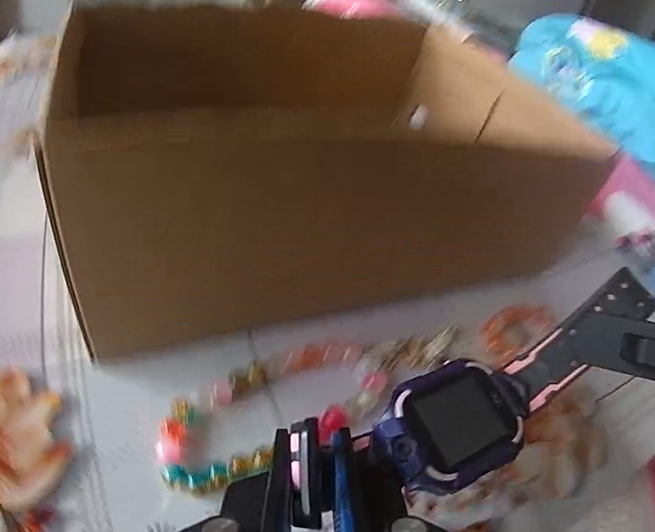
Operator: Which one is more in the foreground, the spot at pixel column 595, row 202 or the spot at pixel column 594, row 446?
Robot: spot at pixel column 594, row 446
Operator: Ranking the spot at pixel column 107, row 96 and the spot at pixel column 386, row 162 by distance from the camera, which comes out farther?
Robot: spot at pixel column 107, row 96
Operator: Which object has the greater depth, the spot at pixel column 201, row 364 or the spot at pixel column 27, row 124?
Robot: spot at pixel column 27, row 124
Operator: Give an estimate of the distance between the spot at pixel column 27, row 124 and the spot at pixel column 184, row 323. Measure in m.
Robot: 0.276
Operator: How much distance separates the camera from the spot at pixel column 184, row 323, in m?
Robot: 0.181
